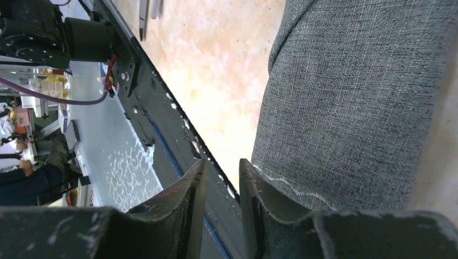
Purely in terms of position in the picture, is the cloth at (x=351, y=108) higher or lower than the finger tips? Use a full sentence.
The cloth at (x=351, y=108) is higher in the picture.
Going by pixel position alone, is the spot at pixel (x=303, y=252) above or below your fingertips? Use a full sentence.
The spot at pixel (x=303, y=252) appears below the fingertips in the image.
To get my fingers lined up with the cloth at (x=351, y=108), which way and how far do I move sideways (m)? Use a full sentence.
Relative to the jaws, the side-to-side position of the cloth at (x=351, y=108) is 0.066 meters right.
